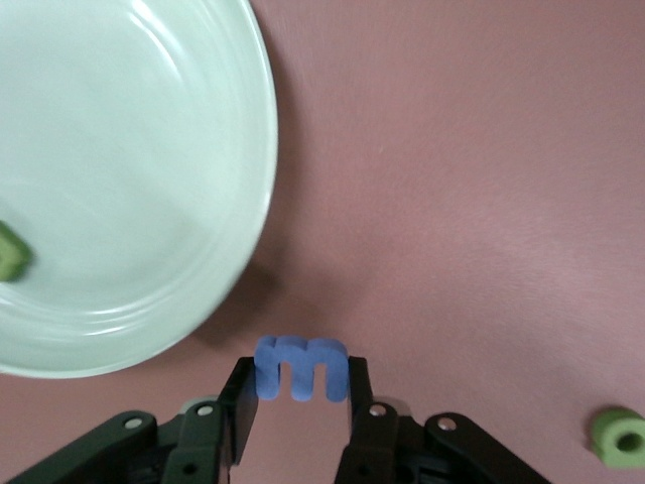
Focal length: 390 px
### Are the camera and the spot at pixel (537, 288) separated by more than 40 cm?
No

### Quick one: depth of the green letter near (9, 252)? (Unit: cm)
17.1 cm

### please estimate depth for the spot at pixel (4, 257)
(Unit: cm)
17.1 cm

### how about the spot at pixel (24, 390), is it farther than 38 cm from the camera
No

### Please tell me the depth of the spot at pixel (79, 332) as seen from the camera. (Unit: cm)
17.2 cm

### The spot at pixel (371, 223) is how far from the camera? (Unit: cm)
16.9 cm

### Could you tell me how far apart the spot at pixel (537, 288) and the green letter near (9, 252) really are? (Unit: cm)
23.3 cm

